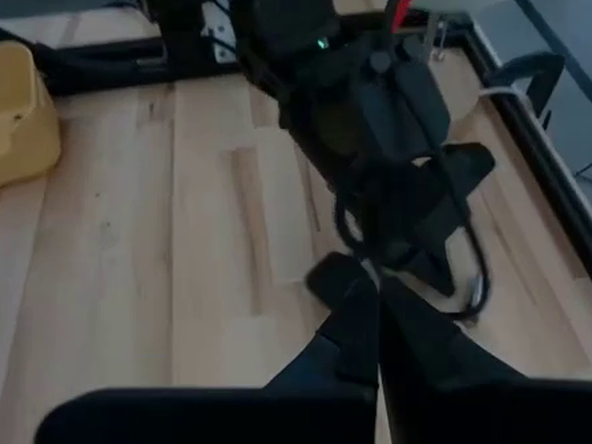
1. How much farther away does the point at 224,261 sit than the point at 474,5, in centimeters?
8.2 cm
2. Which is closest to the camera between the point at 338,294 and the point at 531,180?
the point at 338,294
